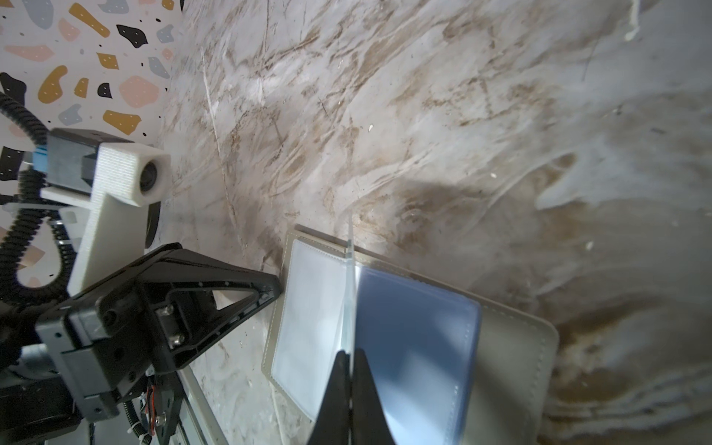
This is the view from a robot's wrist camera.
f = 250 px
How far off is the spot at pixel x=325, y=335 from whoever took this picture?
Roughly 15.2 centimeters from the viewpoint.
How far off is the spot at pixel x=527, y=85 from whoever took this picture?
Roughly 10.4 centimeters from the viewpoint.
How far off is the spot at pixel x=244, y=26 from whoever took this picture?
Roughly 28.3 centimeters from the viewpoint.
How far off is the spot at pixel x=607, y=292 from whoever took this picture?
Roughly 8.3 centimeters from the viewpoint.
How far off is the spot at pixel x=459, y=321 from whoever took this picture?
Roughly 10.2 centimeters from the viewpoint.
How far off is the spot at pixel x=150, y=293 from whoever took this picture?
Roughly 15.0 centimeters from the viewpoint.
